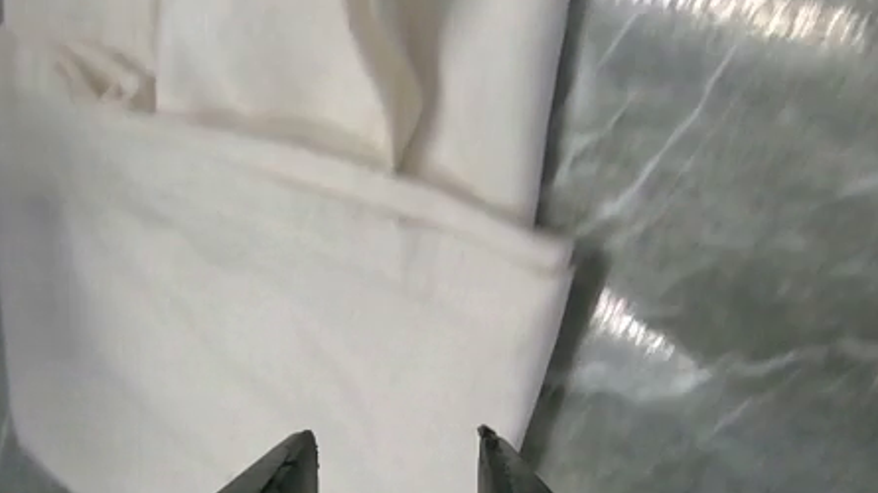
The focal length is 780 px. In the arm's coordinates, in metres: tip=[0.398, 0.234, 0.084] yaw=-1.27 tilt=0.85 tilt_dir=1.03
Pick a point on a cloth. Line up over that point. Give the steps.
Cloth: at (233, 273)
Spot straight below the gripper: (566, 370)
Offset right in the image ≈ -0.114 m
Offset up in the image ≈ 0.015 m
Image right, in the arm's axes = (cos(yaw), sin(yaw)) = (cos(-1.27), sin(-1.27)) = (0.296, -0.955)
Image up, in the arm's axes = (-sin(yaw), cos(yaw)) = (0.955, 0.296)
Move = offset right * image right + offset up * image up = -0.114 * (0.296, -0.955) + 0.015 * (0.955, 0.296) = (-0.019, 0.113) m
Target = tip + move = (0.398, 0.234) + (-0.019, 0.113) = (0.379, 0.347) m
Length of the move = sqrt((-0.019)^2 + 0.113^2) = 0.115 m
Already lined up (within 0.02 m)? 0.115 >= 0.02, so no
